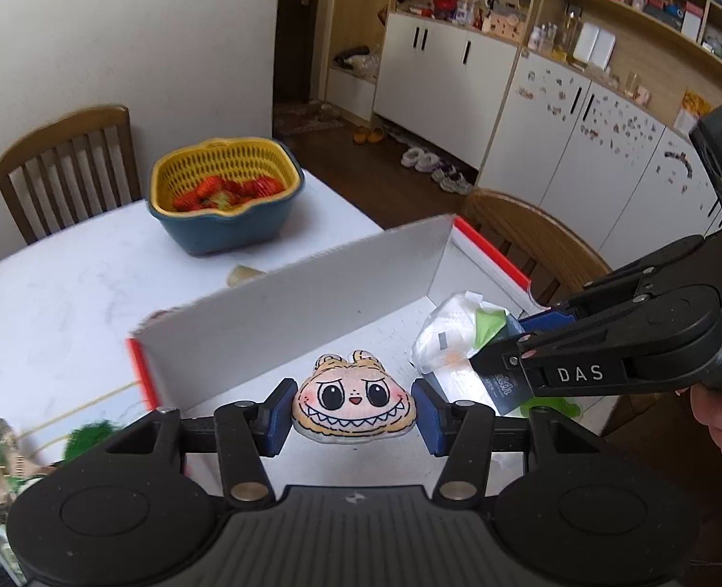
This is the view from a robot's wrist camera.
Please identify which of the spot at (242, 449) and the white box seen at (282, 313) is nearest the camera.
the spot at (242, 449)
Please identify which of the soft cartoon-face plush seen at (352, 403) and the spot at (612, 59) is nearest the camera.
the soft cartoon-face plush seen at (352, 403)
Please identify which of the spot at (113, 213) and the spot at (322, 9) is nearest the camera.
the spot at (113, 213)
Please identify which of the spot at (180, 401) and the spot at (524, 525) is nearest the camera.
the spot at (524, 525)
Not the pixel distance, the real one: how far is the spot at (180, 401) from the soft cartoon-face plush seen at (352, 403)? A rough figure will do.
187 millimetres
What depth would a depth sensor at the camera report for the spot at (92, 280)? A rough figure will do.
333 millimetres
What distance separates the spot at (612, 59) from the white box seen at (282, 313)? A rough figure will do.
2141 millimetres
